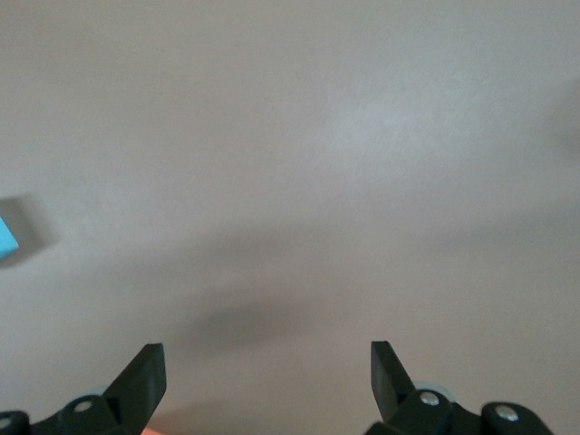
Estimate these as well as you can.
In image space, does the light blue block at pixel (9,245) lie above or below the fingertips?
In the shot, the light blue block at pixel (9,245) is above the fingertips.

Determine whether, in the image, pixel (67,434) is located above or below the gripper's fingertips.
Pixel (67,434) appears below the gripper's fingertips in the image.

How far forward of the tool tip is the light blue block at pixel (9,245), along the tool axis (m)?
Still 0.217 m.

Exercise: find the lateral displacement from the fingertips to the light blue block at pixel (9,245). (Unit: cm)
Approximately 29.3 cm left.

